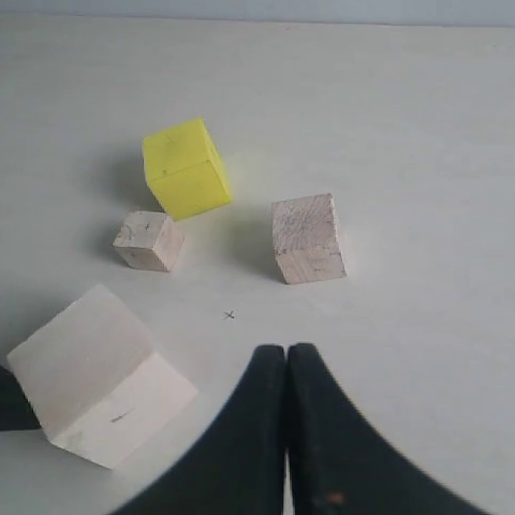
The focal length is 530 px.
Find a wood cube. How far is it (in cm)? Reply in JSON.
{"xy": [101, 386], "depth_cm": 33.3}
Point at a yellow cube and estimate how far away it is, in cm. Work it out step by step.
Position in the image: (185, 166)
Opposite edges: (169, 128), (198, 213)
Span in pixels = √((198 − 169)² + (213 − 128)²) = 90 px
Real span ≈ 8.2 cm
Distance = focal length × real span ÷ span in pixels = 530 × 8.2 ÷ 90 = 48.3 cm
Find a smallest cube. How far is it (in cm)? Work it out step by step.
Position in the image: (148, 241)
Opposite edges: (123, 227), (177, 255)
Span in pixels = √((177 − 123)² + (255 − 227)²) = 61 px
Real span ≈ 5.3 cm
Distance = focal length × real span ÷ span in pixels = 530 × 5.3 ÷ 61 = 46.0 cm
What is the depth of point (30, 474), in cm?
40.1
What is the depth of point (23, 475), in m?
0.402
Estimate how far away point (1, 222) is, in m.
0.573
